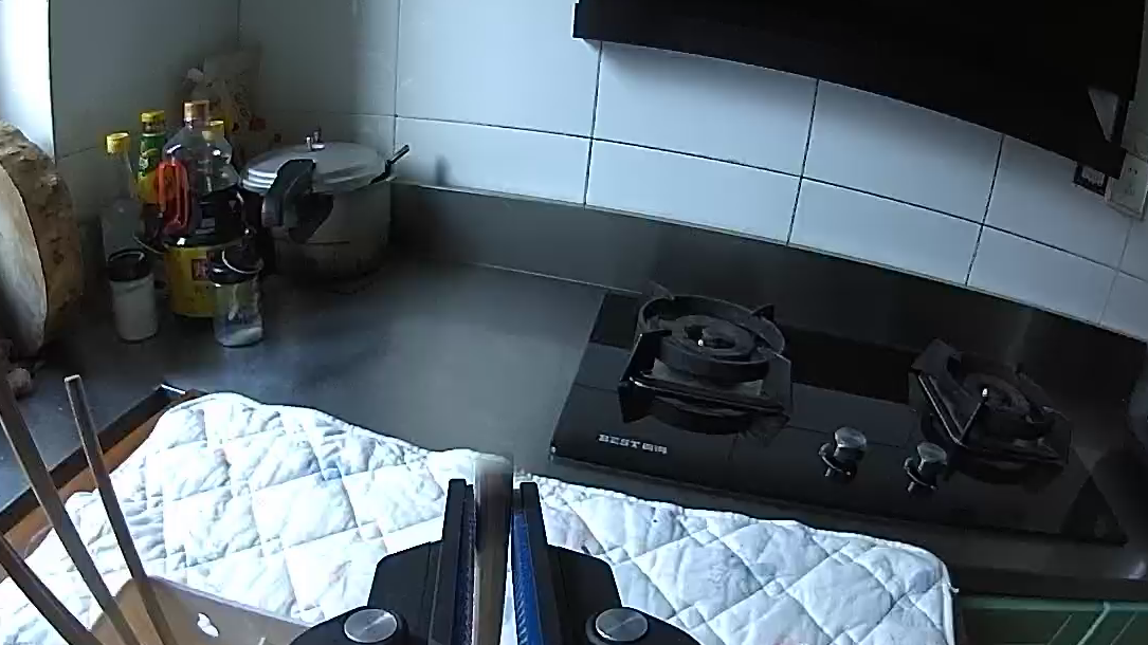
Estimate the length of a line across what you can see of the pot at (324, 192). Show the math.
Physical span ≈ 20.6 cm
Edge pixels: (305, 278), (330, 142)
Span in pixels = sqrt((330 - 305)^2 + (278 - 142)^2) = 138 px
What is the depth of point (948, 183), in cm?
78.7
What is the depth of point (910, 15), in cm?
65.2
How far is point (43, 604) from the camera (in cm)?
18.9
